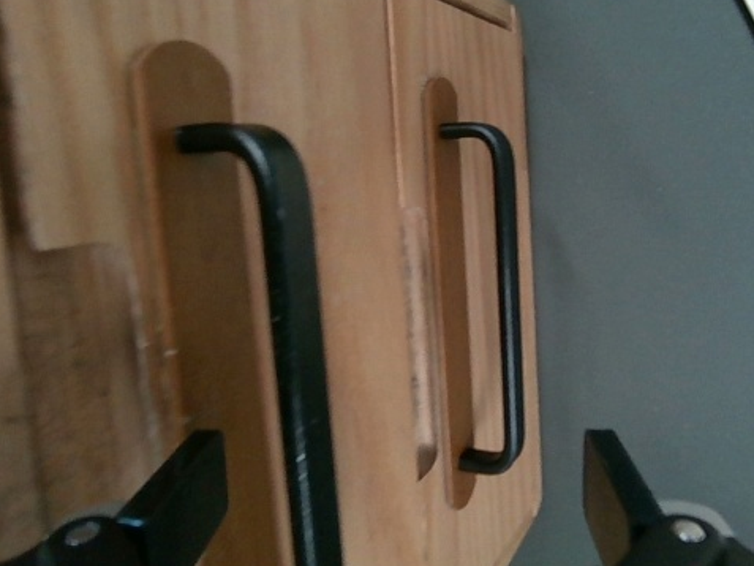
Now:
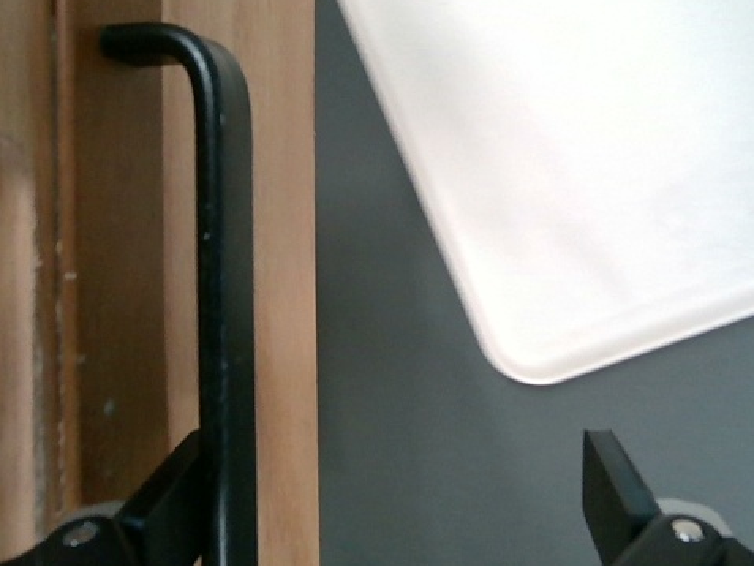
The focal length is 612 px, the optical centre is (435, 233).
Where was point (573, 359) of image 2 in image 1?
out of view
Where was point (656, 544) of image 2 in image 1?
on the gripper
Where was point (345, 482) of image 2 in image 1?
[710, 494]
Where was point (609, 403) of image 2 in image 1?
out of view
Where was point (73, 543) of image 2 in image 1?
on the gripper
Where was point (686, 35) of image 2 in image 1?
out of view
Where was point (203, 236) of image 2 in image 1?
moved
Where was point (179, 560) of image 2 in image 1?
on the gripper
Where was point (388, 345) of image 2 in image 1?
out of view
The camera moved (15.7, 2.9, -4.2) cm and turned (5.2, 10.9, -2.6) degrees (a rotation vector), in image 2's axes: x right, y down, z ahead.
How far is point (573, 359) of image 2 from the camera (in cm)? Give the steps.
In image 1: out of view, so can't triangulate
Depth by eye ~ 38.3 cm
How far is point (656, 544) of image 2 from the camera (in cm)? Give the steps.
In image 1: it moves with the camera, so can't triangulate
Depth by eye ~ 9.3 cm
